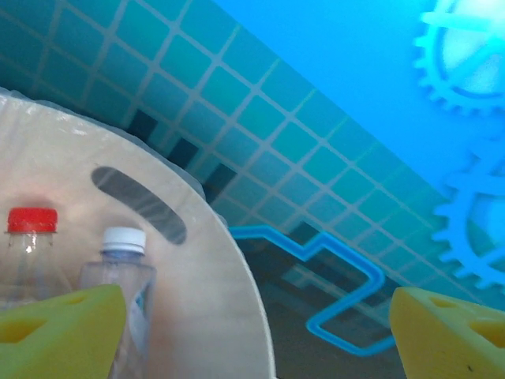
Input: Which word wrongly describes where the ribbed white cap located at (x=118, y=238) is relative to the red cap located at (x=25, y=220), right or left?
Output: left
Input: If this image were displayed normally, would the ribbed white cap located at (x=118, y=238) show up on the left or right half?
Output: left
